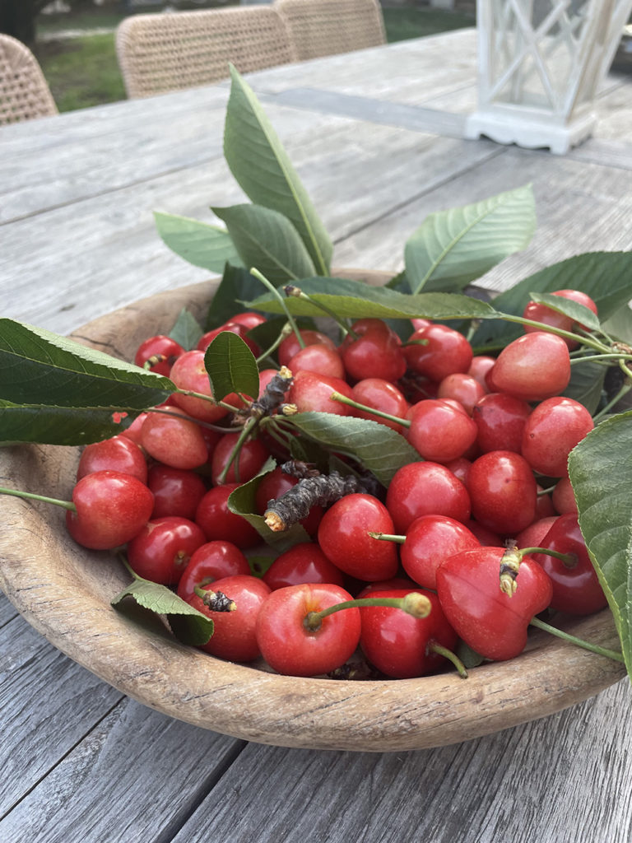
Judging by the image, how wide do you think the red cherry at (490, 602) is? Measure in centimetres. ~2.5cm
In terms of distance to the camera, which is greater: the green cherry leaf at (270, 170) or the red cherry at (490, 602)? the green cherry leaf
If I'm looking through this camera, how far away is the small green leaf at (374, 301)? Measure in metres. ~0.325m
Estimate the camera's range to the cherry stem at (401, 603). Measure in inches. ~9.8in
